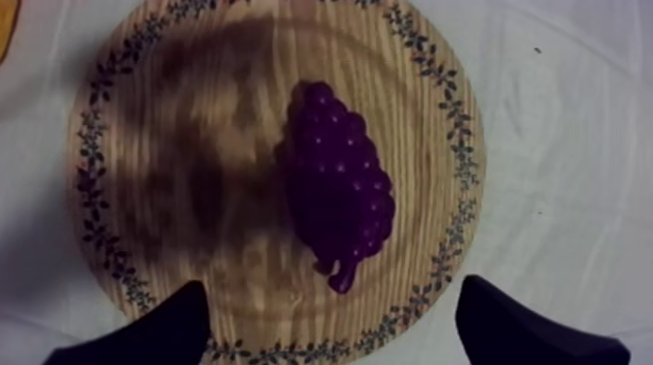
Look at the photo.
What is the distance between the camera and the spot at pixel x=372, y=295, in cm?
Roughly 32.7 cm

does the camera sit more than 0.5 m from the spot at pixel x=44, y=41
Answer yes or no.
No

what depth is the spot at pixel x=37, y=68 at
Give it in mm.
Roughly 236 mm

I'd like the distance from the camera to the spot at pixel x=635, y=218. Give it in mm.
Roughly 409 mm

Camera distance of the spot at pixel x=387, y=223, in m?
Roughly 0.314 m

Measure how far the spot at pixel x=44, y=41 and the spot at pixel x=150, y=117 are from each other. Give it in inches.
Roughly 5.0 in

